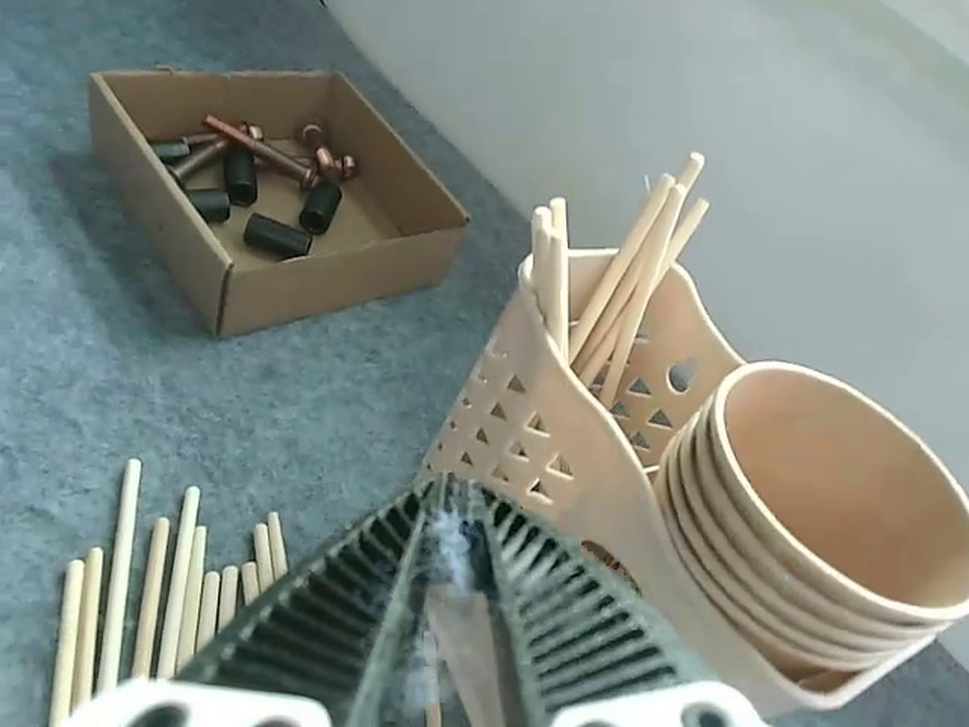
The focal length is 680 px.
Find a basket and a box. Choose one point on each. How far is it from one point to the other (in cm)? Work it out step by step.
Basket: pixel (530, 411), depth ~ 21.3 cm
Box: pixel (350, 265), depth ~ 35.6 cm
Difference across the image ~ 11.0 cm
Depth difference = 35.6 - 21.3 = 14.3 cm
Distance = sqrt(difference across the image**2 + depth difference**2) = sqrt(11.0**2 + 14.3**2) = 18.0 cm
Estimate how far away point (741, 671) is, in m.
0.159
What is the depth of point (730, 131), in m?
0.408
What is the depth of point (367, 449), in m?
0.334
